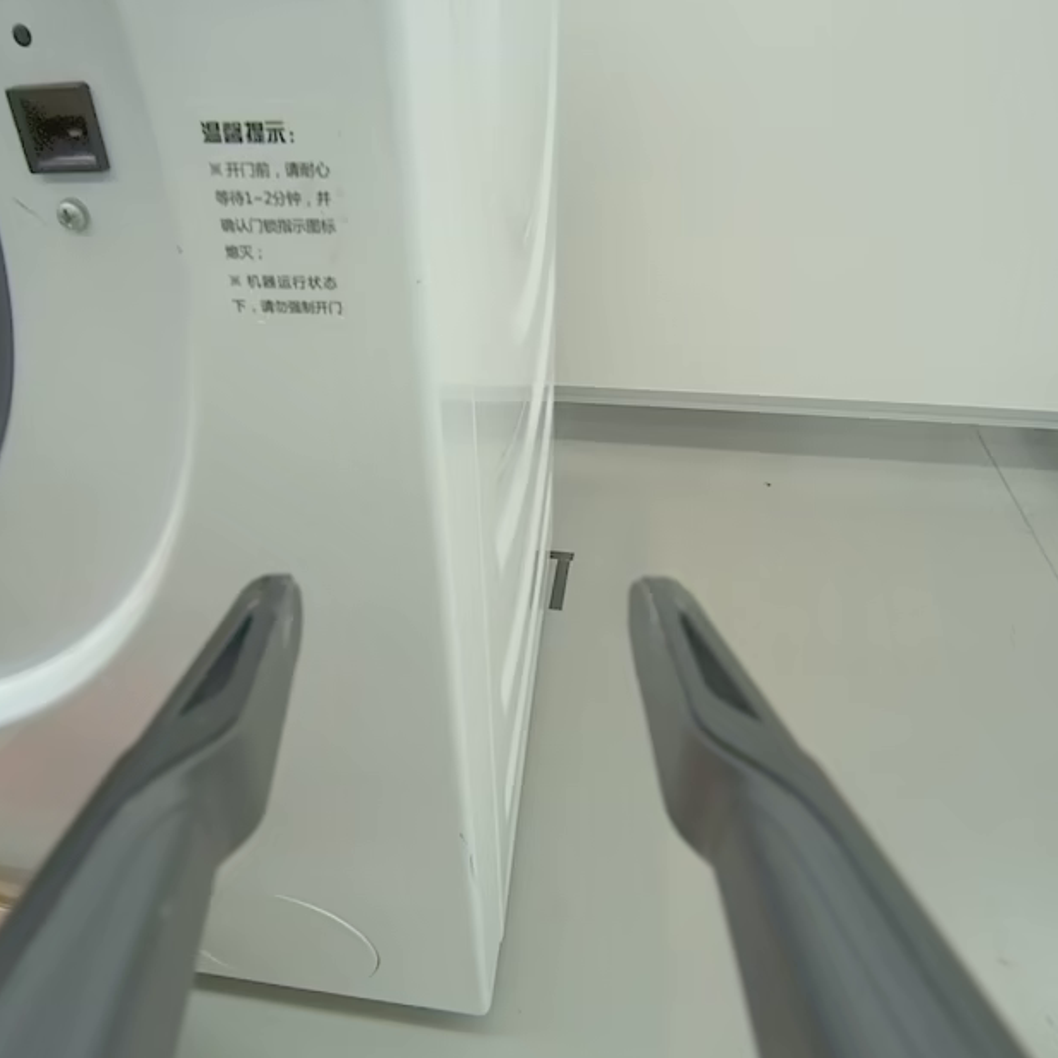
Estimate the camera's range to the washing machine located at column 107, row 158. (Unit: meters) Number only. 0.202
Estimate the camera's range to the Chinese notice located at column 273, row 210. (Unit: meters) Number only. 0.185
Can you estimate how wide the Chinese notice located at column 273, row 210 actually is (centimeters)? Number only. 3.0
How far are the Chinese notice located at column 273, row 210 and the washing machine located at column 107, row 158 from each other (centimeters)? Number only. 5.0
